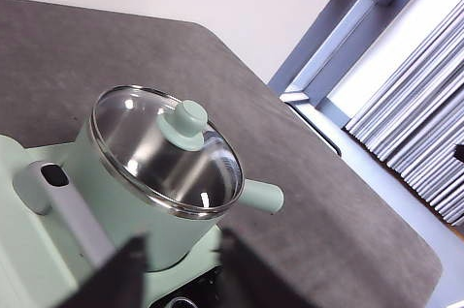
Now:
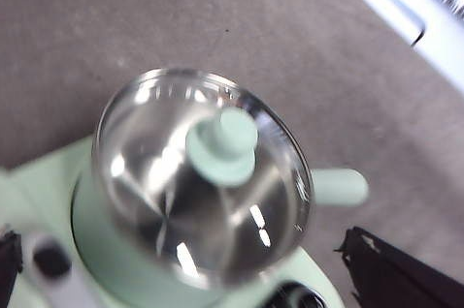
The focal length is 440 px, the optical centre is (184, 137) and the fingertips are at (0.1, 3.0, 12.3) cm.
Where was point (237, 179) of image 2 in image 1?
[191, 147]
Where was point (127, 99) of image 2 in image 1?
[113, 95]
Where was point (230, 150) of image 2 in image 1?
[189, 123]
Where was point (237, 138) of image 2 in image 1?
[195, 115]
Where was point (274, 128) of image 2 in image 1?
[217, 136]
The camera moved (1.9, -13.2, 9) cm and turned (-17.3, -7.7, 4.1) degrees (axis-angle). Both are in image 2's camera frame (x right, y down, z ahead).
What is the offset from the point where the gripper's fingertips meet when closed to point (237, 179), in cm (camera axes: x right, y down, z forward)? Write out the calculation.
In image 1: (191, 147)
Lens distortion: small
Corrected for the turn = (191, 147) rotated by (17.3, 7.7, -4.1) degrees = (248, 7)
Parallax in y = 7 − 179 = -172 px
Pixels from centre = 7 − 137 = -130 px
Depth = (focal length × move down − pixels from centre × move ahead) ÷ parallax = (440 × (-13.2) − (-130) × 9) ÷ (-172) = (-5808 − (-1170)) ÷ (-172) = -4638 ÷ (-172) = 27.0 cm
Right of the camera = (x − centre x) × depth ÷ focal length = (237 − 184) × 27.0 ÷ 440 = 3.3 cm
Down from the camera = (y − centre y) × depth ÷ focal length = (179 − 137) × 27.0 ÷ 440 = 2.6 cm
From the fingertips = (right, down, depth) − fingertips = (3.3, 2.6, 27.0) − (0.1, 3.0, 12.3) = (3.2, -0.4, 14.7) cm
Between the fingers? no
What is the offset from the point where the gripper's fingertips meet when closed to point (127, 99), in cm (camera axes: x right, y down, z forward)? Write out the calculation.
In image 1: (113, 95)
Lens distortion: small
Corrected for the turn = (113, 95) rotated by (17.3, 7.7, -4.1) degrees = (162, -42)
Parallax in y = -42 − 99 = -141 px
Pixels from centre = -42 − 137 = -179 px
Depth = (focal length × move down − pixels from centre × move ahead) ÷ parallax = (440 × (-13.2) − (-179) × 9) ÷ (-141) = (-5808 − (-1611)) ÷ (-141) = -4197 ÷ (-141) = 29.8 cm
Right of the camera = (x − centre x) × depth ÷ focal length = (127 − 184) × 29.8 ÷ 440 = -3.9 cm
Down from the camera = (y − centre y) × depth ÷ focal length = (99 − 137) × 29.8 ÷ 440 = -2.6 cm
From the fingertips = (right, down, depth) − fingertips = (-3.9, -2.6, 29.8) − (0.1, 3.0, 12.3) = (-4.0, -5.6, 17.5) cm
Between the fingers? no
